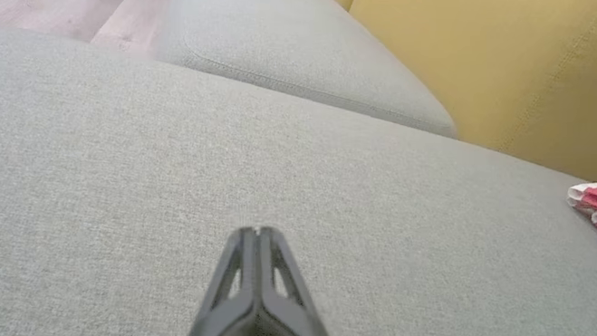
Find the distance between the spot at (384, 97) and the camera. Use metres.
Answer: 0.816 metres
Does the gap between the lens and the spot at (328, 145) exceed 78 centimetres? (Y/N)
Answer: N
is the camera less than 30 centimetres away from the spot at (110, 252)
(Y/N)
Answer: Y
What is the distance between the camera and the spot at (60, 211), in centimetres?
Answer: 25.2 centimetres
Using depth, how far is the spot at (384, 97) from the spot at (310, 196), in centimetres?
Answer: 50.4 centimetres
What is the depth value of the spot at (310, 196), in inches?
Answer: 14.0 inches
